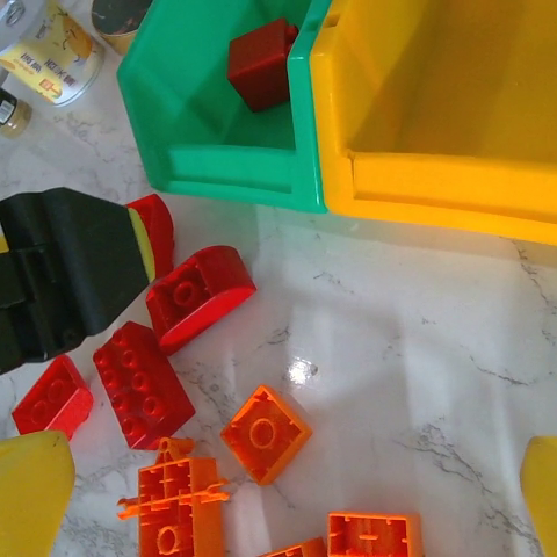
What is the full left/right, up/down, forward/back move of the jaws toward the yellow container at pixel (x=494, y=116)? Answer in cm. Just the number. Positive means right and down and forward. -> 9.3, -5.3, 16.0
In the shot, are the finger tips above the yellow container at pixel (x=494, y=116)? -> no
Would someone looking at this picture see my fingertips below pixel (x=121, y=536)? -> no
